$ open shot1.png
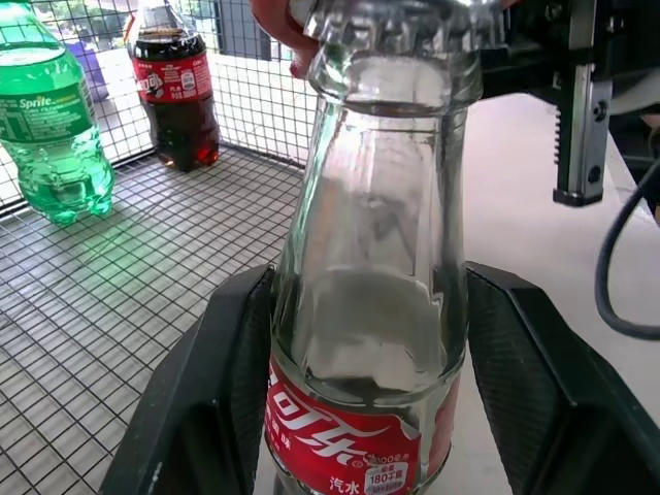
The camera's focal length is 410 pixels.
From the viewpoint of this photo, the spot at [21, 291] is 24.6 centimetres away.
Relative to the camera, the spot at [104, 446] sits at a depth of 17.4 centimetres.
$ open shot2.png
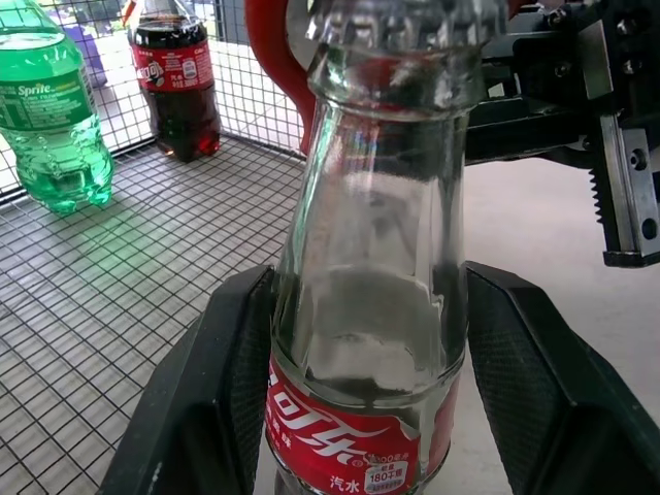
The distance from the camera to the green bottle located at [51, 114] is 24.3 centimetres.
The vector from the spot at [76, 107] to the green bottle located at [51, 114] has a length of 1.5 centimetres.
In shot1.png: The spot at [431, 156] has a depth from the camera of 7.9 centimetres.
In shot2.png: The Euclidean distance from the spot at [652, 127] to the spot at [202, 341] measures 12.5 centimetres.
